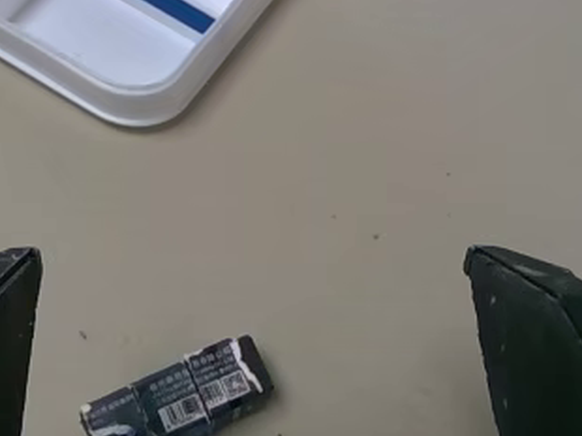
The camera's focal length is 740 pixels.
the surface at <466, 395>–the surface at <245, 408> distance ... 0.056 metres
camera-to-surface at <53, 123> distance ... 0.206 metres
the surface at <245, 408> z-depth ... 0.174 metres
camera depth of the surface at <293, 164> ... 0.210 metres
